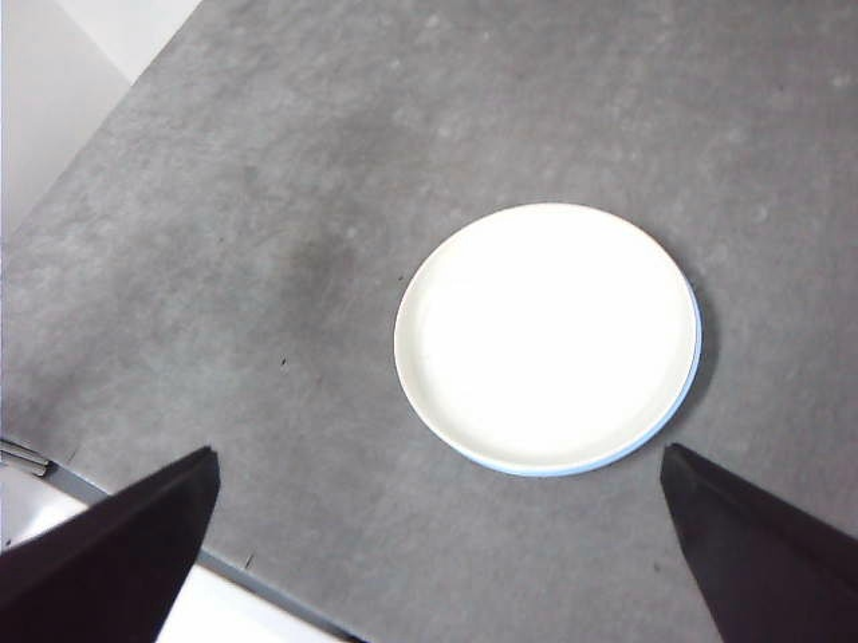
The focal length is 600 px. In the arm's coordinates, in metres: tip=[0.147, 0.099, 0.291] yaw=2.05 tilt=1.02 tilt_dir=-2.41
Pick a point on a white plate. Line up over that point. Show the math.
White plate: pixel (546, 335)
Going straight down, the gripper lands at: (625, 634)
Error right in the image ≈ -0.022 m
Error up in the image ≈ 0.190 m
Image right, in the arm's axes = (cos(yaw), sin(yaw)) = (cos(2.05), sin(2.05)) = (-0.461, 0.887)
Image up, in the arm's axes = (-sin(yaw), cos(yaw)) = (-0.887, -0.461)
Move = error right * image right + error up * image up = -0.022 * (-0.461, 0.887) + 0.190 * (-0.887, -0.461) = (-0.158, -0.107) m
Target = tip + move = (0.147, 0.099) + (-0.158, -0.107) = (-0.011, -0.008) m
Length of the move = sqrt((-0.158)^2 + (-0.107)^2) = 0.191 m
Lined up before the move (within 0.02 m)? 0.191 >= 0.02, so no
